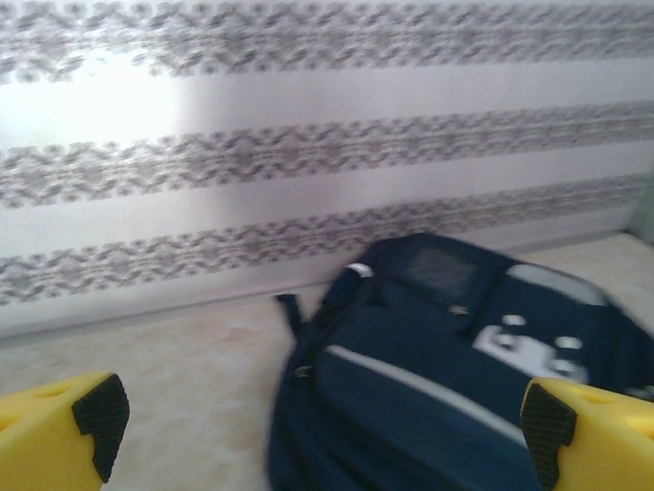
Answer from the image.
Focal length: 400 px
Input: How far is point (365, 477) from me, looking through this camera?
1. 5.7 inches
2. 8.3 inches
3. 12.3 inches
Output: 3
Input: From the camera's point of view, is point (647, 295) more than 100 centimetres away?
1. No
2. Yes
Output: 1
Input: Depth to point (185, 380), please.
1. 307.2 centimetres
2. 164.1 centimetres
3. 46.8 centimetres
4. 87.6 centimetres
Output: 3
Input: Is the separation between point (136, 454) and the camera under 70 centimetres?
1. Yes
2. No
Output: 1
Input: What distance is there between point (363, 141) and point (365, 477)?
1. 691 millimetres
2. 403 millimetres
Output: 2
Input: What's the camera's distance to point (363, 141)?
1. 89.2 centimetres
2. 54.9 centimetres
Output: 2
